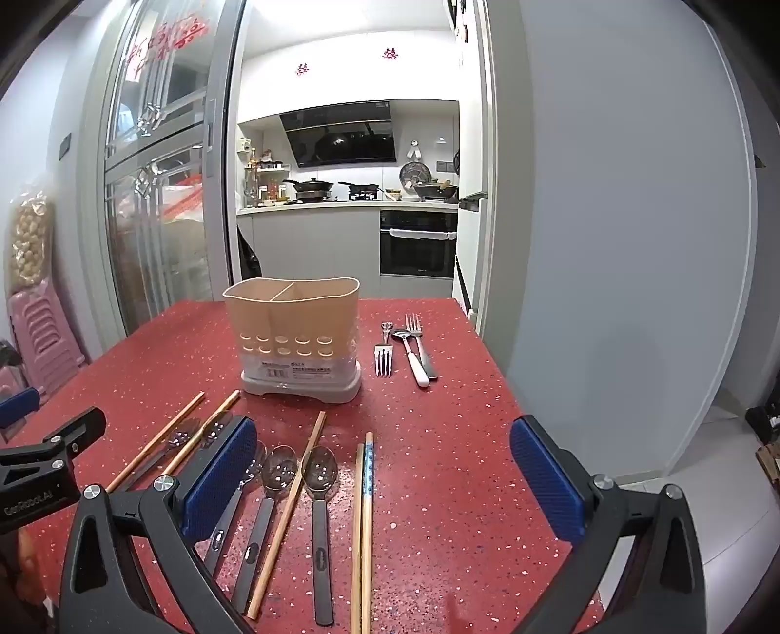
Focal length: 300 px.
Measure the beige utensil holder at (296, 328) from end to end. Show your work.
Physical size ≈ 14.1 cm
Opposite edges: (292, 280), (292, 393)
Apparent size = 393 - 280 = 113 px
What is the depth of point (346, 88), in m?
1.67
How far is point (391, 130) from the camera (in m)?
2.00
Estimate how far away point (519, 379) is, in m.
0.60
